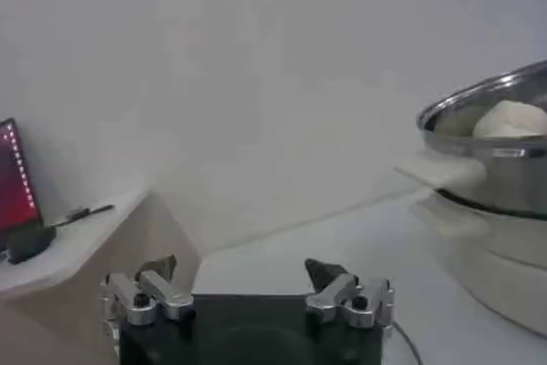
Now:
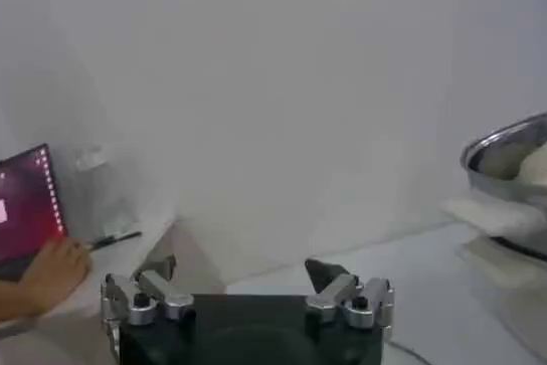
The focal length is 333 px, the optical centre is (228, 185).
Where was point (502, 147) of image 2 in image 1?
[458, 109]
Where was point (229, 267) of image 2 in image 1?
[205, 239]
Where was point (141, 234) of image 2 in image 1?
[113, 207]
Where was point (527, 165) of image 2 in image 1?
[480, 124]
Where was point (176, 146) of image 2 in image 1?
[147, 118]
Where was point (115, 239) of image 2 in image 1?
[87, 213]
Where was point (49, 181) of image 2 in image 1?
[18, 157]
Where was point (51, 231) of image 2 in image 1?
[23, 209]
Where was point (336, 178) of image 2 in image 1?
[307, 147]
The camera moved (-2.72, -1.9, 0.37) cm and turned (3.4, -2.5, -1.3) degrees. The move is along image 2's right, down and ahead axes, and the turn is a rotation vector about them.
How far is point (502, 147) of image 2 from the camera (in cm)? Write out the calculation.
In image 1: (458, 109)
Lens distortion: small
Corrected for the turn = (458, 109) rotated by (-3.4, 2.5, 1.3) degrees = (479, 133)
Disparity in x = 479 - 502 = -23 px
Pixels from centre = 479 - 228 = 251 px
Depth = (focal length · move right - pixels from centre · move ahead) / disparity = (333 · (-2.72) - 251 · 0.37) / (-23) = (-905.76 - 92.87) / (-23) = -998.63 / (-23) = 43.4 cm
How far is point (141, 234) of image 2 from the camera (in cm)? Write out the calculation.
In image 1: (113, 207)
Lens distortion: small
Corrected for the turn = (113, 207) rotated by (-3.4, 2.5, 1.3) degrees = (128, 224)
Disparity in x = 128 - 141 = -13 px
Pixels from centre = 128 - 228 = -100 px
Depth = (focal length · move right - pixels from centre · move ahead) / disparity = (333 · (-2.72) - (-100) · 0.37) / (-13) = (-905.76 - (-37)) / (-13) = -868.76 / (-13) = 66.8 cm
